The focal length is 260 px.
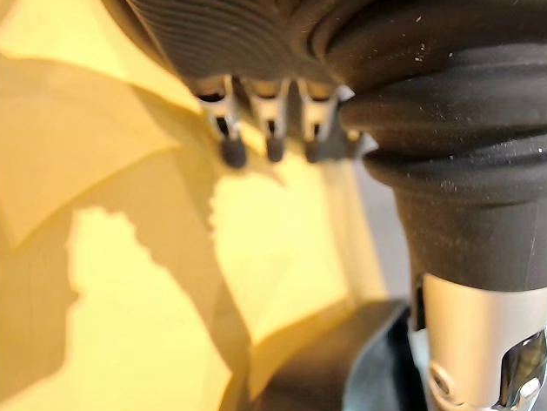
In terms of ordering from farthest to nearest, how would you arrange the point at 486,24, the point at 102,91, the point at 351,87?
the point at 102,91
the point at 351,87
the point at 486,24

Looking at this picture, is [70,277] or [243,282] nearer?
[70,277]

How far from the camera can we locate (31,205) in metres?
0.066

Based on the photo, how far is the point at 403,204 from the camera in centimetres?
5.5

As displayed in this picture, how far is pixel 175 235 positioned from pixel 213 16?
2.58 inches

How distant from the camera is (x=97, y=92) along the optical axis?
86mm

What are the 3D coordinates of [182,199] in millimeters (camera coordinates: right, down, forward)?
(-34, -2, 99)

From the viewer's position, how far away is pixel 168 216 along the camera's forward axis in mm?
93

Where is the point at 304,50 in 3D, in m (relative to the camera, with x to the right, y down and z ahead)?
(0.008, -0.039, 0.068)

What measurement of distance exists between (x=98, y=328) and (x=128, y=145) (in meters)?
0.055

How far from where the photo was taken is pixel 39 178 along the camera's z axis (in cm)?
6.8

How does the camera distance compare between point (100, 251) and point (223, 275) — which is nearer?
point (100, 251)

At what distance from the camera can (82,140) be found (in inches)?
3.09

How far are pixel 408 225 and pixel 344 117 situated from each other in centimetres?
3.0

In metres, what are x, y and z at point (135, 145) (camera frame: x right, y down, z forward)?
(-0.046, -0.020, 0.091)

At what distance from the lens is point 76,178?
75mm

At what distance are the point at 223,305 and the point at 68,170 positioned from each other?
6.6cm

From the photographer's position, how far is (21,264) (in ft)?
0.202

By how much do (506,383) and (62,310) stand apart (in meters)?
0.098

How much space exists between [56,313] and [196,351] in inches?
1.67

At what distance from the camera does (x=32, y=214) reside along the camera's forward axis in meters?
0.066

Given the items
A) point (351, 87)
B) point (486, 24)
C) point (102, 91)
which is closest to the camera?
point (486, 24)

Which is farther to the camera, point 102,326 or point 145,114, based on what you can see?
point 145,114
